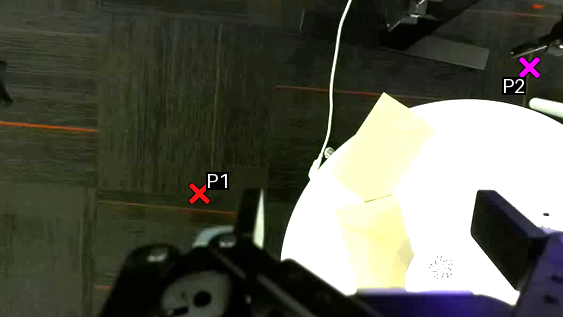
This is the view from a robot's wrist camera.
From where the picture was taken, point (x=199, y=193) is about 1.40 m away.
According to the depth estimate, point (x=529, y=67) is 1.29 m from the camera.
